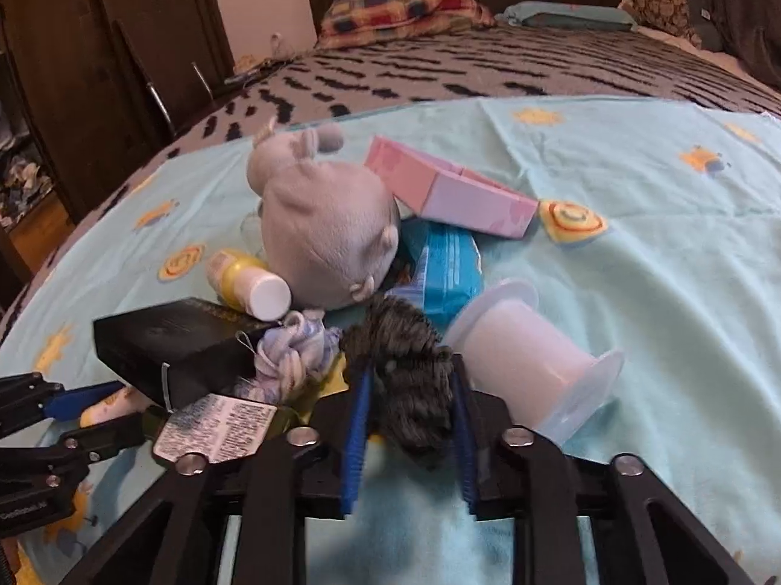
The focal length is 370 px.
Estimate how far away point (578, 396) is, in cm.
9.4
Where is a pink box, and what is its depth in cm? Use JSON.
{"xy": [444, 191], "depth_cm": 16.4}
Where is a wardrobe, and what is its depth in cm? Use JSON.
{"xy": [150, 78], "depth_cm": 104.4}
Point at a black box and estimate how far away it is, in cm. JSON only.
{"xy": [187, 349], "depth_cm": 12.3}
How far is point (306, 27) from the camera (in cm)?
148.0
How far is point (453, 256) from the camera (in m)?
0.17
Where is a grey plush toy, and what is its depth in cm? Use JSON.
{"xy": [331, 216], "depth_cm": 16.3}
